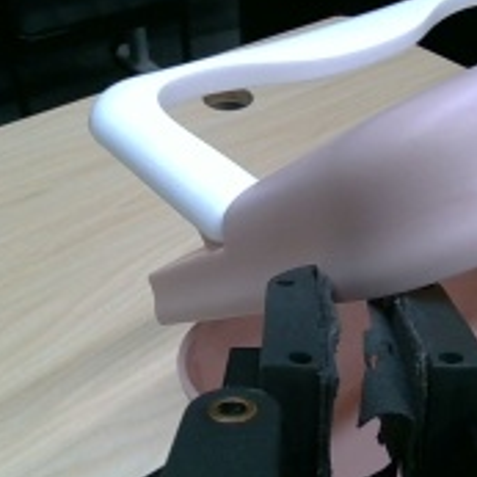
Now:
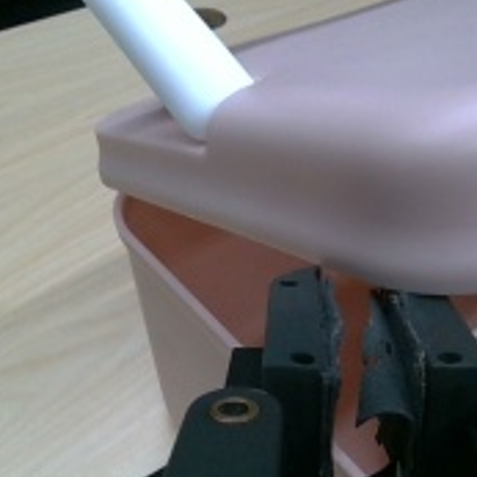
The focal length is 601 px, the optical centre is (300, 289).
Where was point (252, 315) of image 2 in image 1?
hidden
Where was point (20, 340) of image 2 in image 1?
[67, 442]
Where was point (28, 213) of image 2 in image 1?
[71, 307]
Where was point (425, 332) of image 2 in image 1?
on the gripper
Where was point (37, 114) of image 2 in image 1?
[75, 201]
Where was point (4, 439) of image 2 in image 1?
out of view
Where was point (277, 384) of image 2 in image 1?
on the gripper
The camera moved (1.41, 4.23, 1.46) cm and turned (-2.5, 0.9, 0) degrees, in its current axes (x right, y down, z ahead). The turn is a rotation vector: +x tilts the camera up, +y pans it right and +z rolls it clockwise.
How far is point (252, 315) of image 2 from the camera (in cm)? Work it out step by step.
Same point in image 1: hidden, so can't triangulate
Estimated depth ≈ 28.1 cm
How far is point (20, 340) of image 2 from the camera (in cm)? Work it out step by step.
Same point in image 1: (67, 442)
Lens distortion: small
Corrected for the turn = (67, 442) rotated by (2.5, -0.9, 0) degrees = (58, 415)
Parallax in y = 415 - 340 = 75 px
Pixels from centre = 415 - 289 = 126 px
Depth = (focal length * move down - pixels from centre * move ahead) / parallax = (601 * 4.23 - 126 * 1.46) / 75 = (2542.23 - 183.96) / 75 = 2358.27 / 75 = 31.4 cm
